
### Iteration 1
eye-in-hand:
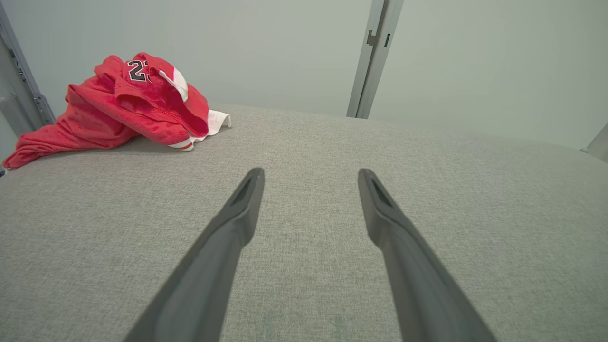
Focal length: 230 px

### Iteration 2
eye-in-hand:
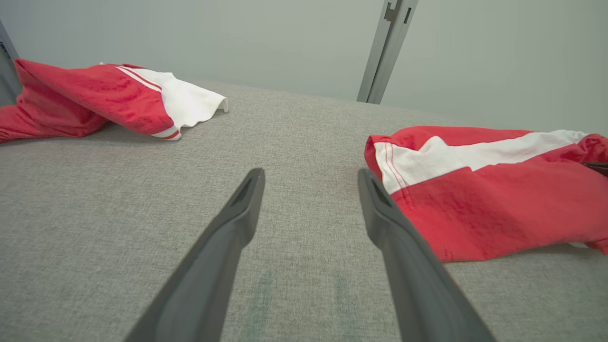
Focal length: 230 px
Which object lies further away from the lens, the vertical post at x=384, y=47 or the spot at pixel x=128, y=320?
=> vertical post at x=384, y=47
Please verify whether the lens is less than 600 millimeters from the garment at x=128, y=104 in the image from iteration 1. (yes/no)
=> Yes.
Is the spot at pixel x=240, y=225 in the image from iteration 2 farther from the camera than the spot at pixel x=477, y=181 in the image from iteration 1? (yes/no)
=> No.
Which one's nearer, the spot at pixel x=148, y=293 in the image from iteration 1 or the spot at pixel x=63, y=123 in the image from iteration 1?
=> spot at pixel x=148, y=293 in the image from iteration 1
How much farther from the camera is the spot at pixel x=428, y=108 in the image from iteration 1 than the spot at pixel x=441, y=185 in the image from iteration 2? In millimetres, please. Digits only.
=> 578
